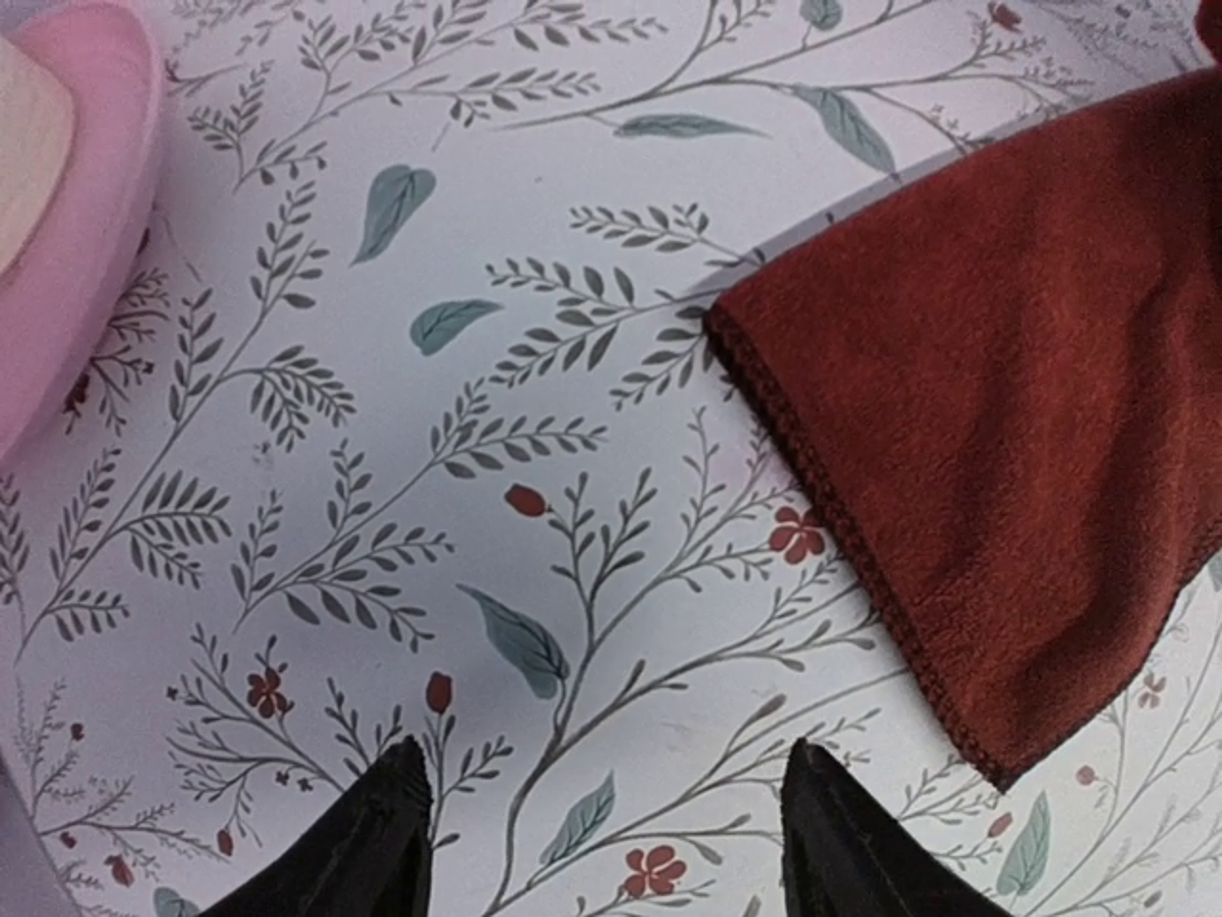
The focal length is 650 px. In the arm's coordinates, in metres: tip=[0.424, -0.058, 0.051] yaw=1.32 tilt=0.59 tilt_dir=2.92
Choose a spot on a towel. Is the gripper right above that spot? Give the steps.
Towel: at (978, 367)
Where the gripper would land: (613, 705)
Error right in the image ≈ 0.091 m
Error up in the image ≈ 0.077 m
Image right, in the arm's axes = (cos(yaw), sin(yaw)) = (cos(1.32), sin(1.32)) = (0.248, 0.969)
Image up, in the arm's axes = (-sin(yaw), cos(yaw)) = (-0.969, 0.248)
Move = error right × image right + error up × image up = 0.091 × (0.248, 0.969) + 0.077 × (-0.969, 0.248) = (-0.052, 0.107) m
New position = tip + move = (0.424, -0.058) + (-0.052, 0.107) = (0.372, 0.049) m
Length of the move = √((-0.052)² + 0.107²) = 0.119 m
Lined up (within 0.02 m)? 0.119 ≥ 0.02, so no
